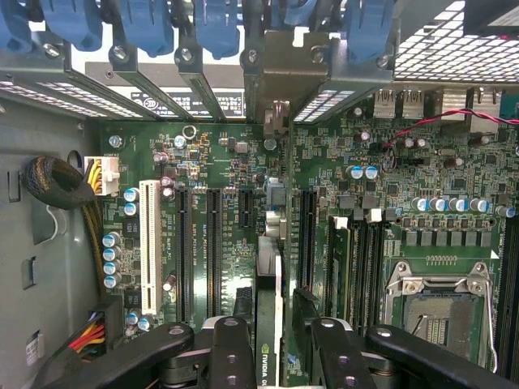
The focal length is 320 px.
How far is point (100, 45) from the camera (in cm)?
9.4
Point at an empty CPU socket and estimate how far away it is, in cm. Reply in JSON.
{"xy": [442, 312], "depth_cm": 22.1}
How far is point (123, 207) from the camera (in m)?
0.209
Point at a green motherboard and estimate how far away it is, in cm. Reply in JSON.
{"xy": [235, 162], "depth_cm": 21.0}
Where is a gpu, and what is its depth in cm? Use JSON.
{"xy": [268, 324], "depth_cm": 13.7}
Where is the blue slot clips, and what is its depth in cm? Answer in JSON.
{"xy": [219, 28], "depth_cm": 8.6}
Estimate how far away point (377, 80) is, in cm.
10.1
